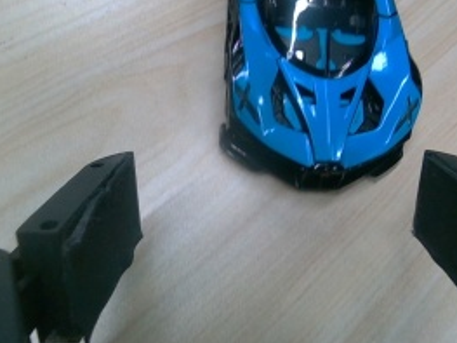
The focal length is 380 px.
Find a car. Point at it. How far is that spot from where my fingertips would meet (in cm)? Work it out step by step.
Where the fingertips would meet: pixel (272, 175), depth ≈ 11.4 cm
Car: pixel (322, 77), depth ≈ 12.8 cm
Forward = object depth - fingertip depth = 12.8 - 11.4 = 1.4 cm
Right of the fingertips ≈ 1.8 cm
Down from the fingertips ≈ -3.2 cm
Distance = √(forward² + right² + down²) = √(1.4² + 1.8² + (-3.2)²) = 3.9 cm
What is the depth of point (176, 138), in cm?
13.7
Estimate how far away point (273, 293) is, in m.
0.119
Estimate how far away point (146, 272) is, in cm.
11.7
